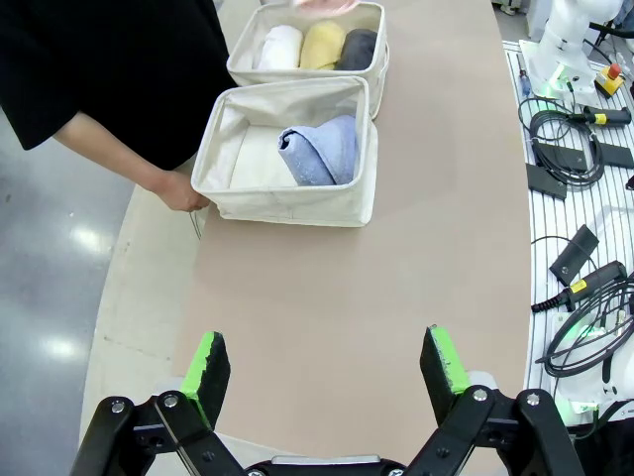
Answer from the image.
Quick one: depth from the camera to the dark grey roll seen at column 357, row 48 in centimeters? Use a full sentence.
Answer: Seen from the camera, the dark grey roll seen at column 357, row 48 lies at a depth of 63.6 centimetres.
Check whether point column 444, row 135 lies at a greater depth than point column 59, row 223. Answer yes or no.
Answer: no
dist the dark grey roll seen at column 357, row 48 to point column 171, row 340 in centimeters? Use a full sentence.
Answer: The Euclidean distance from the dark grey roll seen at column 357, row 48 to point column 171, row 340 measures 141.3 centimetres.
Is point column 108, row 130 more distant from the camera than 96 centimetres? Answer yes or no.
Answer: no
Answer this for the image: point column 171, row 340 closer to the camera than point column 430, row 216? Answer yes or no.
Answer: no
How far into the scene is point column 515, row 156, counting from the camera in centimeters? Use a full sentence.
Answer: Point column 515, row 156 appears at a camera distance of 60.4 centimetres.
